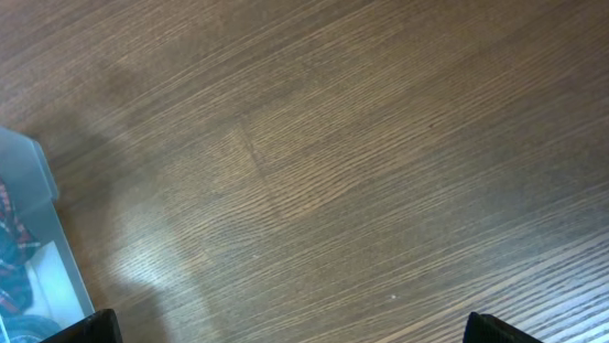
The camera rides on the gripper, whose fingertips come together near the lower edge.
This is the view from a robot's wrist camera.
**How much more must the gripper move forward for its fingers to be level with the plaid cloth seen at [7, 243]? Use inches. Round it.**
Roughly 6 inches

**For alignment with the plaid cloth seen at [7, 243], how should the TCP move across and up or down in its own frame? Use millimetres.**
Left 229 millimetres, down 75 millimetres

